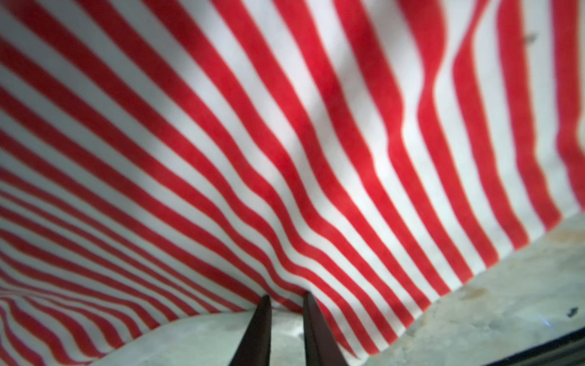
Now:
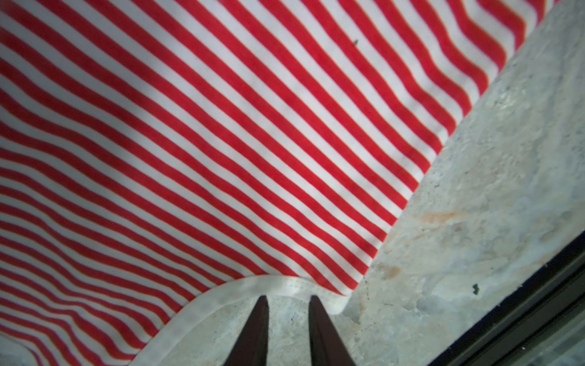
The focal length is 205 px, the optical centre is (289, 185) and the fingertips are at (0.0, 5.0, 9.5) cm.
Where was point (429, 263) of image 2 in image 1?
[529, 286]
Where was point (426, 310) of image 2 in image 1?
[499, 328]
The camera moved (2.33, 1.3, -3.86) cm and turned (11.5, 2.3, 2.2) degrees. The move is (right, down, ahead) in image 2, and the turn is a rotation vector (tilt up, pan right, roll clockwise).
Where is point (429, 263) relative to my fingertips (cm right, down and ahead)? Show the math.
Same point in image 1: (529, 286)
Lens distortion: small
Corrected for the turn = (529, 286) rotated by (-11.5, -2.3, -2.2) degrees = (543, 326)
Disparity in x = 543 − 429 = 114 px
Pixels from centre = 543 − 289 = 254 px
Depth = (focal length × move right − pixels from centre × move ahead) ÷ disparity = (205 × 2.33 − 254 × (-3.86)) ÷ 114 = (477.65 − (-980.44)) ÷ 114 = 1458.09 ÷ 114 = 12.8 cm
Right of the camera ≈ 8.8 cm
Down from the camera ≈ 4.5 cm
From the fingertips = (right, down, depth) − fingertips = (8.8, 4.5, 12.8) − (0.0, 5.0, 9.5) = (8.8, -0.5, 3.3) cm
Is that point where the fingertips would close? no
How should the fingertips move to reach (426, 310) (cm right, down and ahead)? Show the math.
Same point in image 1: (499, 328)
Lens distortion: small
Corrected for the turn = (499, 328) rotated by (-11.5, -2.3, -2.2) degrees = (524, 381)
Disparity in x = 524 − 426 = 98 px
Pixels from centre = 524 − 289 = 235 px
Depth = (focal length × move right − pixels from centre × move ahead) ÷ disparity = (205 × 2.33 − 235 × (-3.86)) ÷ 98 = (477.65 − (-907.1)) ÷ 98 = 1384.75 ÷ 98 = 14.1 cm
Right of the camera ≈ 9.5 cm
Down from the camera ≈ 8.1 cm
From the fingertips = (right, down, depth) − fingertips = (9.5, 8.1, 14.1) − (0.0, 5.0, 9.5) = (9.5, 3.1, 4.6) cm
Is that point where the fingertips would close? no
